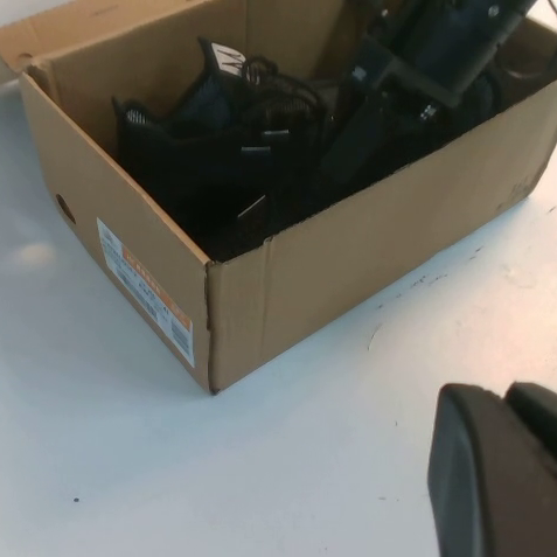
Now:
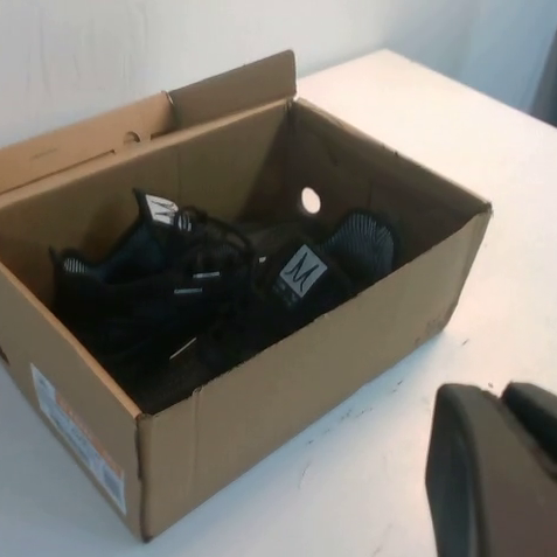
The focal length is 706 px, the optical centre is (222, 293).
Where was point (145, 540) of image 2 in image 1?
[213, 392]
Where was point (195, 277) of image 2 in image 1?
[263, 134]
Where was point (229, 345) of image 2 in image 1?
[299, 204]
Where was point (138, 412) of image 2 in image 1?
[207, 260]
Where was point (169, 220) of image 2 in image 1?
[237, 71]
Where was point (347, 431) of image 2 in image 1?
[419, 297]
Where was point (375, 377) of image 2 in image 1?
[451, 244]
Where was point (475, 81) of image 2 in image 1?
out of view
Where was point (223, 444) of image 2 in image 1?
[292, 301]
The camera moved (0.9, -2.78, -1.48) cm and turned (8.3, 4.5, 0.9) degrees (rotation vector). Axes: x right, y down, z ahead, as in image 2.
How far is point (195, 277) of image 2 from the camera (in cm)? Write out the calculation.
Match in image 1: (263, 134)
Lens distortion: small
Corrected for the turn = (263, 134) rotated by (-8.3, -4.5, -0.9) degrees = (205, 239)
Shift in y = 239 - 277 = -38 px
Pixels from centre = 239 - 293 = -54 px
Depth = (focal length * move down - pixels from centre * move ahead) / shift = (706 * (-2.78) - (-54) * (-1.48)) / (-38) = (-1962.68 - 79.92) / (-38) = -2042.6 / (-38) = 53.8 cm
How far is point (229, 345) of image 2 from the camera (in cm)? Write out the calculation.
Match in image 1: (299, 204)
Lens distortion: small
Corrected for the turn = (299, 204) rotated by (-8.3, -4.5, -0.9) degrees = (242, 306)
Shift in y = 306 - 345 = -39 px
Pixels from centre = 306 - 293 = 13 px
Depth = (focal length * move down - pixels from centre * move ahead) / shift = (706 * (-2.78) - 13 * (-1.48)) / (-39) = (-1962.68 - (-19.24)) / (-39) = -1943.44 / (-39) = 49.8 cm
